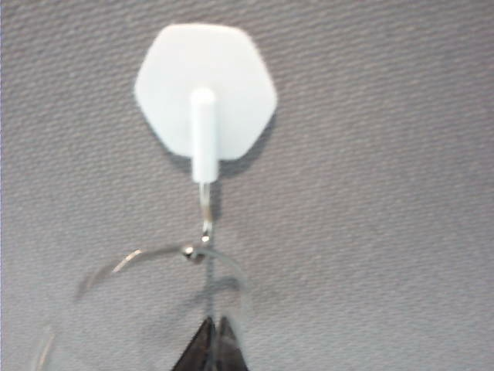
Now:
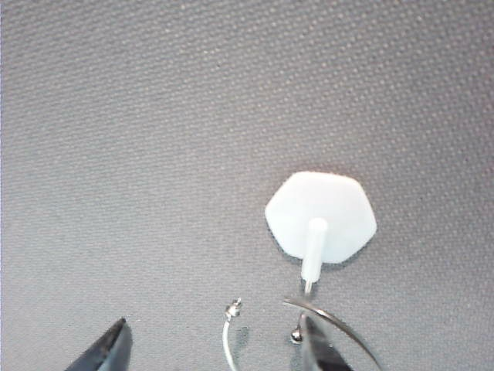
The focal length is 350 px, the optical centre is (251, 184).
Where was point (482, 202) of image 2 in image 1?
[398, 49]
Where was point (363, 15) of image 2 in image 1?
out of view
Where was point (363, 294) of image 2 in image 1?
[274, 203]
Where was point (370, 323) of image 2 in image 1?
[287, 244]
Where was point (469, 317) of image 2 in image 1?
[400, 218]
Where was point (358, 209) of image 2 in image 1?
[250, 71]
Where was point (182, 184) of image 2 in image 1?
[22, 65]
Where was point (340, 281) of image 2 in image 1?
[245, 189]
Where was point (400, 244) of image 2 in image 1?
[309, 125]
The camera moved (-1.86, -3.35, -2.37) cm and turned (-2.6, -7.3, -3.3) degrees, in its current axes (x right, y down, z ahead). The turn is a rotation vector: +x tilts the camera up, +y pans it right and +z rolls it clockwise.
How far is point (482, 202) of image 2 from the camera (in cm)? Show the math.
Same point in image 1: (398, 49)
Lens distortion: small
Without the rotation = (398, 49) rotated by (2.6, 7.3, 3.3) degrees = (466, 31)
Disparity in y = 31 - 202 = -171 px
Pixels from centre = 31 - 184 = -153 px
Depth = (focal length * move down - pixels from centre * move ahead) / disparity = (350 * (-3.35) - (-153) * (-2.37)) / (-171) = (-1172.5 - 362.61) / (-171) = -1535.11 / (-171) = 9.0 cm
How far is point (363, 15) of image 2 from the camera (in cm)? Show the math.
Same point in image 1: out of view, so can't triangulate
Depth ≈ 7.7 cm
